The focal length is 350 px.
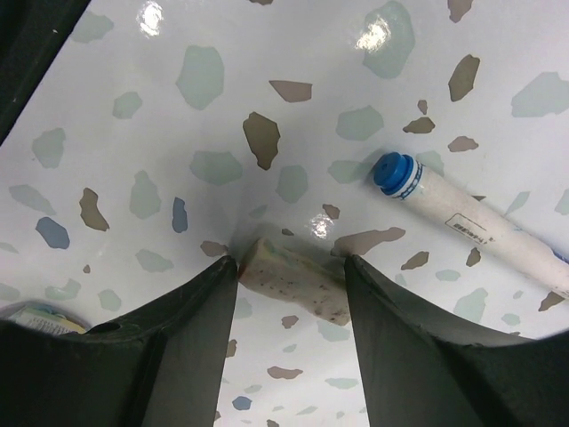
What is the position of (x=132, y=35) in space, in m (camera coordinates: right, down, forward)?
(-0.047, -0.054, 0.102)

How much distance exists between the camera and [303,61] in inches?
4.22

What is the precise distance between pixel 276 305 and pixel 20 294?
4.69 inches

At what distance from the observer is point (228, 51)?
10.5cm

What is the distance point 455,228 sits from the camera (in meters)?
0.12

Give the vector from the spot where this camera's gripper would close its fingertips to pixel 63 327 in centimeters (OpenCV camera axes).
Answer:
(-10.5, 3.3, 1.2)

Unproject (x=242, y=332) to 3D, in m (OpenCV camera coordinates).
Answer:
(-0.025, 0.057, 0.177)

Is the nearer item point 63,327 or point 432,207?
point 432,207

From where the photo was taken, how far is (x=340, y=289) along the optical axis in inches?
5.93

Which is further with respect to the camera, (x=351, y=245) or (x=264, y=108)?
(x=351, y=245)

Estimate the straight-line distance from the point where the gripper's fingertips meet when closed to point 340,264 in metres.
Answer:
0.02

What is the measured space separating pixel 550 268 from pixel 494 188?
0.04 metres

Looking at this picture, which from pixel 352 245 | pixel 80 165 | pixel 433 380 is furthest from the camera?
pixel 352 245

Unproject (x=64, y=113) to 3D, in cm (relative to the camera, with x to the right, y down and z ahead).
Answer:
(-7.5, -3.5, 11.5)

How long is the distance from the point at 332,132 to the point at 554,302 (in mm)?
142

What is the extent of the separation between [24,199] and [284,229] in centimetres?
10.1

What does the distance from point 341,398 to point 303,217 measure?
0.13m

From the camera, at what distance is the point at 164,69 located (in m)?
0.11

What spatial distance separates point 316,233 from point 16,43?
11.5cm

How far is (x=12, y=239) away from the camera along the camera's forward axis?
143mm

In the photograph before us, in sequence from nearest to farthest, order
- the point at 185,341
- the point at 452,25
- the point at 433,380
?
1. the point at 433,380
2. the point at 185,341
3. the point at 452,25

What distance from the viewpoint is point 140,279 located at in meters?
0.16

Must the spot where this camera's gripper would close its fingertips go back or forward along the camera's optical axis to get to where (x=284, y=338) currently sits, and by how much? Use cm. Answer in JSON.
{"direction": "forward", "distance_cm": 3.0}

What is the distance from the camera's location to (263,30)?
0.10 meters

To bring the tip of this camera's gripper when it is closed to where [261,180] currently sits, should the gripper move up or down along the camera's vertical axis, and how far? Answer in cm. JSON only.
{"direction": "up", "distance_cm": 3.2}

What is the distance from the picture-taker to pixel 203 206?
5.33 inches
